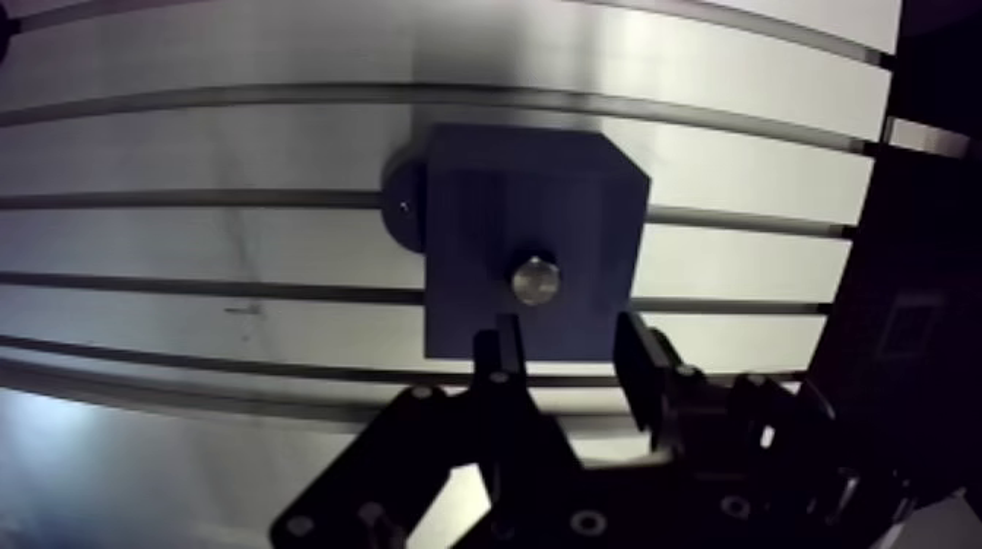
A caption banner slides in from one edge of the photo. From which edge, top or bottom, must it come to cover the bolt at (537, 278) before the block at (534, 190)? -> bottom
In a NumPy image array indexed as img[row, col] with row 0 at the top, is the row index of the block at (534, 190) smaller than that of the bolt at (537, 278)? -> yes
